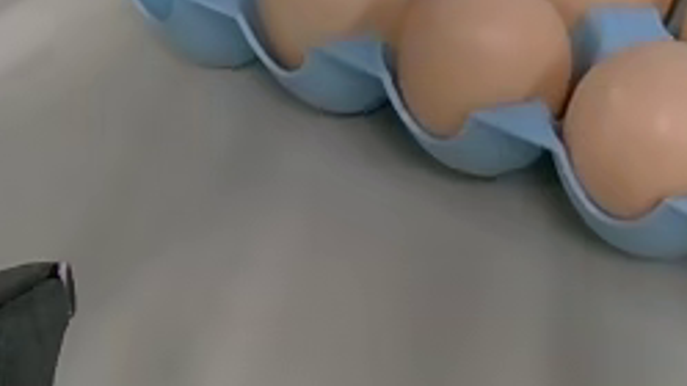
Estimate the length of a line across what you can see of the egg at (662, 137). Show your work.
Physical size: about 3.4 cm
Endpoints: (637, 45), (678, 194)
Size in pixels = sqrt((678 - 637)^2 + (194 - 45)^2) = 155 px
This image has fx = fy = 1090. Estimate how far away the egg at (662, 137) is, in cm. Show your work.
Depth = focal length * physical size / size in pixels = 1090 * 3.4 / 155 = 23.9 cm
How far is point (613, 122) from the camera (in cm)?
23.0
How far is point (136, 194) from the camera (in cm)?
26.9
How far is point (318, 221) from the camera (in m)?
0.260
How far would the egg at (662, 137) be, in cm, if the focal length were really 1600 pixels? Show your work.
Depth = focal length * physical size / size in pixels = 1600 * 3.4 / 155 = 35.1 cm
